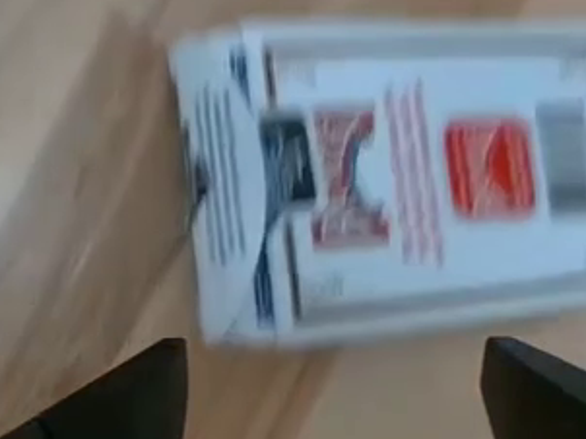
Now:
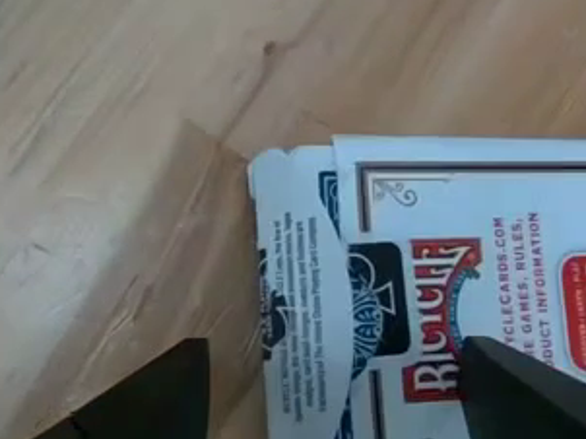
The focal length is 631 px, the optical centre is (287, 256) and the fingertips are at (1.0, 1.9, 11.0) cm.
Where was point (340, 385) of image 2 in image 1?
[257, 234]
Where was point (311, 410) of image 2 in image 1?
[233, 256]
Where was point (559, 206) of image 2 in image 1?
[439, 81]
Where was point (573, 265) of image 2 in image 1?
[453, 130]
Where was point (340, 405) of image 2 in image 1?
[258, 249]
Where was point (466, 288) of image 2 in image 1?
[363, 151]
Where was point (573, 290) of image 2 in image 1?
[453, 152]
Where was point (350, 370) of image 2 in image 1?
[264, 221]
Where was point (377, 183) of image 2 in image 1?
[281, 64]
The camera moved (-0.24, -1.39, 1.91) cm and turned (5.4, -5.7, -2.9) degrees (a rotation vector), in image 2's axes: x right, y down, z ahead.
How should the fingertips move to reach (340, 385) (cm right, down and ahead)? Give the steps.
Same point in image 1: (257, 234)
Lens distortion: small
Without the rotation = (257, 234) rotated by (-5.4, 5.7, 2.9) degrees = (319, 294)
Shift in y = 294 - 385 = -91 px
Pixels from centre = 294 - 256 = 38 px
Depth = (focal length · move down - pixels from centre · move ahead) / shift = (631 · (-1.39) - 38 · 1.91) / (-91) = (-877.09 - 72.58) / (-91) = -949.67 / (-91) = 10.4 cm
Right of the camera = (x - centre x) · depth / focal length = (340 - 287) · 10.4 / 631 = 0.9 cm
Down from the camera = (y - centre y) · depth / focal length = (385 - 256) · 10.4 / 631 = 2.1 cm
Offset = (right, down, depth) - fingertips = (0.9, 2.1, 10.4) - (1.0, 1.9, 11.0) = (-0.1, 0.2, -0.6) cm
Between the fingers? yes
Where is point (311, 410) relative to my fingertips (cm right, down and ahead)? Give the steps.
Same point in image 1: (233, 256)
Lens distortion: small
Without the rotation = (233, 256) rotated by (-5.4, 5.7, 2.9) degrees = (294, 314)
Shift in y = 314 - 410 = -96 px
Pixels from centre = 314 - 256 = 58 px
Depth = (focal length · move down - pixels from centre · move ahead) / shift = (631 · (-1.39) - 58 · 1.91) / (-96) = (-877.09 - 110.78) / (-96) = -987.87 / (-96) = 10.3 cm
Right of the camera = (x - centre x) · depth / focal length = (311 - 287) · 10.3 / 631 = 0.4 cm
Down from the camera = (y - centre y) · depth / focal length = (410 - 256) · 10.3 / 631 = 2.5 cm
Offset = (right, down, depth) - fingertips = (0.4, 2.5, 10.3) - (1.0, 1.9, 11.0) = (-0.6, 0.6, -0.7) cm
Between the fingers? yes
